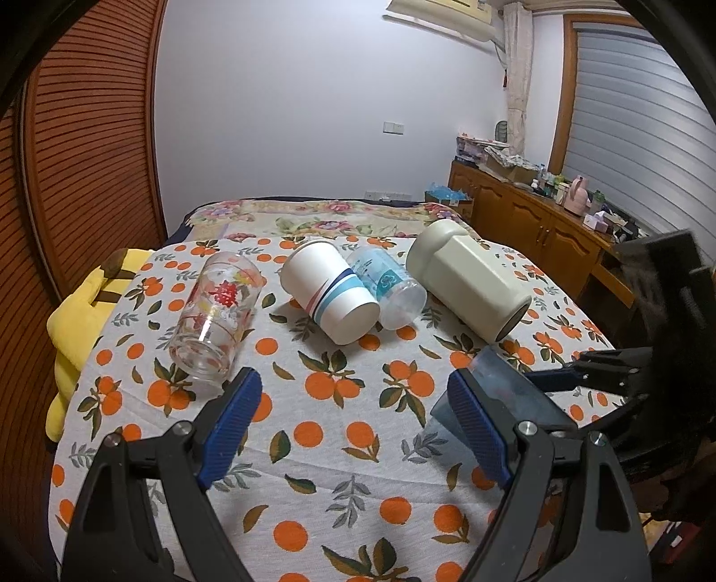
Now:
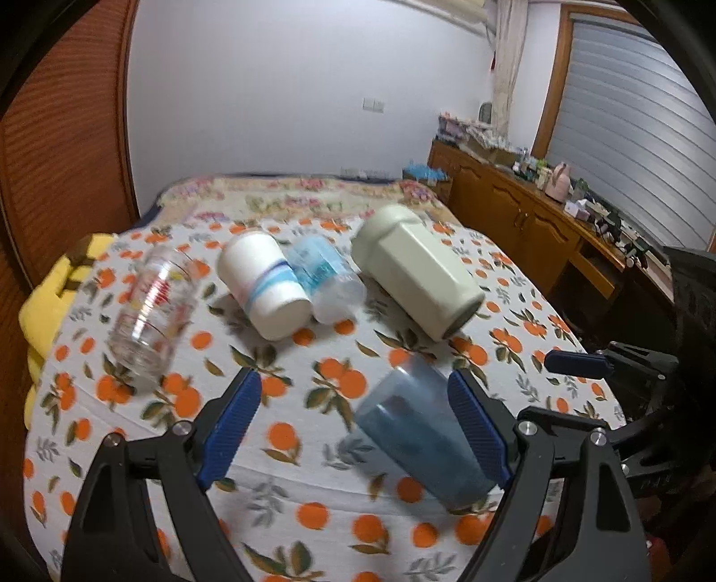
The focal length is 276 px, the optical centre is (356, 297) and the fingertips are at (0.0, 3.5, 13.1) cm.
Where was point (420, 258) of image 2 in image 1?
[474, 266]
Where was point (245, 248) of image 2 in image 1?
[310, 255]
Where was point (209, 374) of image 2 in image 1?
[278, 378]
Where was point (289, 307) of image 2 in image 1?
[360, 312]
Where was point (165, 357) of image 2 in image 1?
[231, 361]
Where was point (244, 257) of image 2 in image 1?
[309, 264]
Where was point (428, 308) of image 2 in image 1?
[484, 311]
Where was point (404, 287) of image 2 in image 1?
[461, 293]
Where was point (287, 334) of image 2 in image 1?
[356, 339]
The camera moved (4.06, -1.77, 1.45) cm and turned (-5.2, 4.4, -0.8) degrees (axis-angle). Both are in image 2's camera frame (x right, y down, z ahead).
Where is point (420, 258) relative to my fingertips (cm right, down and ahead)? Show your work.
Same point in image 1: (474, 266)
Lens distortion: too large to triangulate
Depth by eye ≈ 25.3 cm
Right of the camera ≈ 6.1 cm
Down from the camera ≈ -3.7 cm
Offset = (right, down, depth) − fingertips = (6.1, -3.7, 25.3) − (0.0, 3.5, 13.1) = (6.1, -7.2, 12.2) cm
Would closing now pinch that exact spot? no
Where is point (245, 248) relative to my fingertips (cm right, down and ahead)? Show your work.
Same point in image 1: (310, 255)
Lens distortion: too large to triangulate
Depth by eye ≈ 23.1 cm
Right of the camera ≈ -10.0 cm
Down from the camera ≈ -4.5 cm
Offset = (right, down, depth) − fingertips = (-10.0, -4.5, 23.1) − (0.0, 3.5, 13.1) = (-10.0, -8.0, 10.0) cm
Would closing now pinch that exact spot? no
